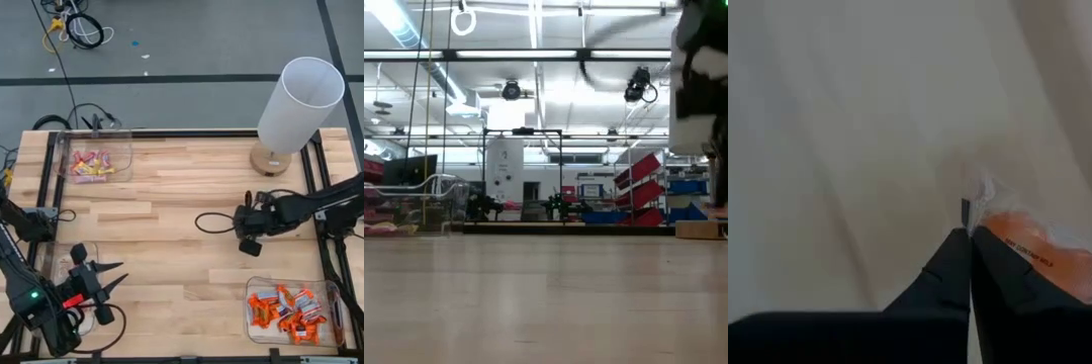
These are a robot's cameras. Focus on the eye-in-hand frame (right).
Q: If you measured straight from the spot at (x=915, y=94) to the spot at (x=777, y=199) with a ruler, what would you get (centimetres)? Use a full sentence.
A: The spot at (x=777, y=199) lies at a distance from the spot at (x=915, y=94) of about 7.7 centimetres.
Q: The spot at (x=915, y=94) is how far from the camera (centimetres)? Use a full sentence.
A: Seen from the camera, the spot at (x=915, y=94) lies at a depth of 15.2 centimetres.
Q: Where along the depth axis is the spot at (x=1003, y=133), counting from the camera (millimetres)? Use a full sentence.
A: The camera sees the spot at (x=1003, y=133) at a depth of 157 millimetres.
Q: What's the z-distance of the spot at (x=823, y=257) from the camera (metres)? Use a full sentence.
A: The z-distance from the camera to the spot at (x=823, y=257) is 0.147 metres.
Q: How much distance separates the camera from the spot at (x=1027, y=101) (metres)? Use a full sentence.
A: The spot at (x=1027, y=101) has a depth from the camera of 0.158 metres.
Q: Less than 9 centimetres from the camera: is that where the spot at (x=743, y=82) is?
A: no
